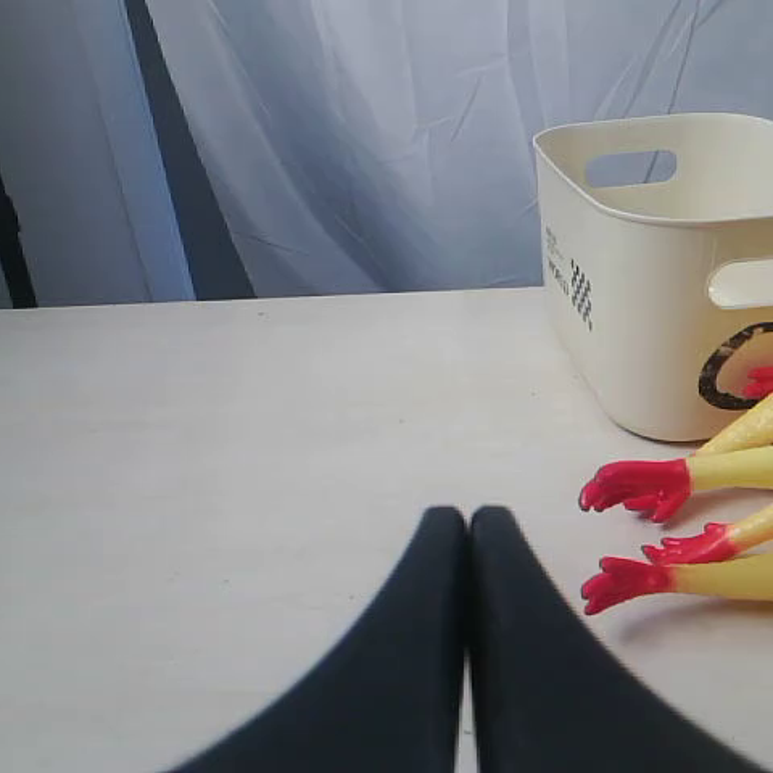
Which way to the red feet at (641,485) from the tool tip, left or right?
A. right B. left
A. right
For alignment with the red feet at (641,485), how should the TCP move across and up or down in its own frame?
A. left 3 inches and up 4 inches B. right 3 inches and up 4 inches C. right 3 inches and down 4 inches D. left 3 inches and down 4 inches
C. right 3 inches and down 4 inches
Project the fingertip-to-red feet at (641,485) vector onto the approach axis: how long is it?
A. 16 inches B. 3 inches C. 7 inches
C. 7 inches
